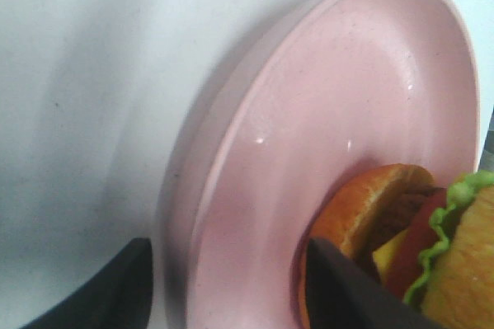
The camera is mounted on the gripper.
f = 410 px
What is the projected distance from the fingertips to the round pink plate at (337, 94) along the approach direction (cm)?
8.6 cm
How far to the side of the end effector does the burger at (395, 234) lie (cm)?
right 6.6 cm
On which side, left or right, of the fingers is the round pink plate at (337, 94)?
right
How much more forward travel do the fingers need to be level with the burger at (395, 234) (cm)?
3.9 cm
